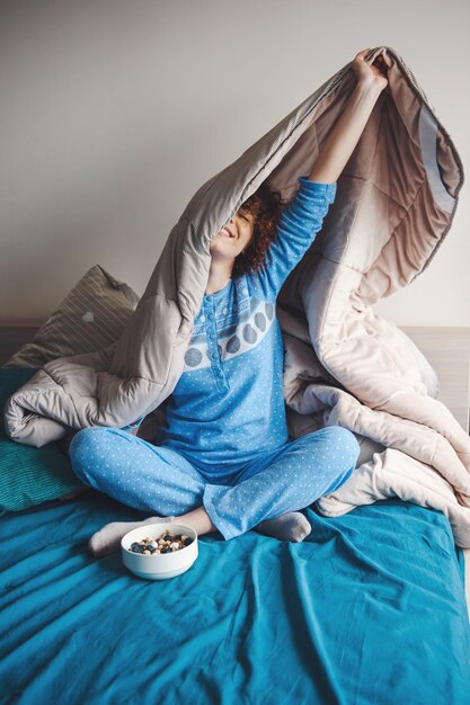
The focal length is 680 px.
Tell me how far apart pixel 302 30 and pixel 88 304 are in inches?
38.0

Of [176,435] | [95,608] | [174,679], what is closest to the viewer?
[174,679]

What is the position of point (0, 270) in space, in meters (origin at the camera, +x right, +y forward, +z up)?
(-0.77, 2.23, 0.27)

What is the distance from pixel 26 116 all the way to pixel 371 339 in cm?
128

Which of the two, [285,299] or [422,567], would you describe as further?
[285,299]

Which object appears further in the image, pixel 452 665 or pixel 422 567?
pixel 422 567

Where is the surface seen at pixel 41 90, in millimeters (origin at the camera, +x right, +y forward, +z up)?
(-597, 2096, 807)

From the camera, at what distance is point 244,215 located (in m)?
1.56

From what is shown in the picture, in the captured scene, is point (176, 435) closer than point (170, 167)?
Yes

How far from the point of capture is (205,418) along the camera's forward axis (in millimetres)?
1586

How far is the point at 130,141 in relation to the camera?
6.76 feet

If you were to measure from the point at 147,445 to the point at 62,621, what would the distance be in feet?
1.62

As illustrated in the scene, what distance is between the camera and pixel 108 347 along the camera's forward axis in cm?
176

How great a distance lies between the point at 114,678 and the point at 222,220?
905mm

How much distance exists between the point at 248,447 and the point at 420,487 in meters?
0.39

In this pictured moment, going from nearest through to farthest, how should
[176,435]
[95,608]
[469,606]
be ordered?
[95,608]
[469,606]
[176,435]

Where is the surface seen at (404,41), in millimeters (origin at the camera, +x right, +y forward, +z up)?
(458, 1844, 844)

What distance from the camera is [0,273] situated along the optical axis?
2.23 meters

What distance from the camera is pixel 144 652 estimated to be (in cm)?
96

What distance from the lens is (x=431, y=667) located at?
0.91 meters

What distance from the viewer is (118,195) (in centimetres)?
210

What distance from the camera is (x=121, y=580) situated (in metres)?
1.15

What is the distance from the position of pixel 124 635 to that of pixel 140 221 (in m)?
1.38
